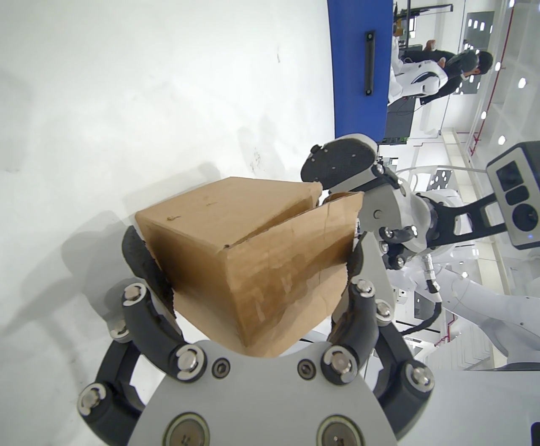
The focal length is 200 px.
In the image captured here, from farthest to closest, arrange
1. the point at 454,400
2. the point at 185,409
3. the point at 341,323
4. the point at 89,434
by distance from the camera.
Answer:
1. the point at 454,400
2. the point at 89,434
3. the point at 341,323
4. the point at 185,409

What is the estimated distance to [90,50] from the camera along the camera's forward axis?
84 mm

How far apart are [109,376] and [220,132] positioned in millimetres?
169

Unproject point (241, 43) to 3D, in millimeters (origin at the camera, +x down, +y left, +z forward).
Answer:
(-168, 20, 175)

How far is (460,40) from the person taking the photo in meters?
3.914

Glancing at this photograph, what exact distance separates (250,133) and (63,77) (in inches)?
6.04

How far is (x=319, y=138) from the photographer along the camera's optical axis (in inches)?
16.68

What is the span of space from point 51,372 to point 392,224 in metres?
0.241

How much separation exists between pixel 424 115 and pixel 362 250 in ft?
25.202

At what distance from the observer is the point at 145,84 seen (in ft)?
0.360

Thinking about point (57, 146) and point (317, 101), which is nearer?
point (57, 146)

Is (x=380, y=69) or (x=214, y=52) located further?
(x=380, y=69)

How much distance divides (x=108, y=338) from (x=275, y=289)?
0.333 feet

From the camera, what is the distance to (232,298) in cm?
7.8

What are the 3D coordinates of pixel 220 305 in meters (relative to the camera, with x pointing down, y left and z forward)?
(0.034, 0.018, 0.087)

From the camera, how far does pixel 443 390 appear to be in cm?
33.2

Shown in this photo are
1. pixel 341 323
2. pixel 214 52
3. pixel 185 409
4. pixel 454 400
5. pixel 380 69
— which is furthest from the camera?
pixel 380 69

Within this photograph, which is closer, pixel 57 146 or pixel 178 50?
pixel 57 146

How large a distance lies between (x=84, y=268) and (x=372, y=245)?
0.152 meters

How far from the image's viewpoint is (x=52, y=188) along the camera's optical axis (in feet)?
0.267

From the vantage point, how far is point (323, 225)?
0.101m

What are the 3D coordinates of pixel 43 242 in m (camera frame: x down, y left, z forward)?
(0.006, 0.095, 0.081)

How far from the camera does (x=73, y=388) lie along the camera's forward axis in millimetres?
94
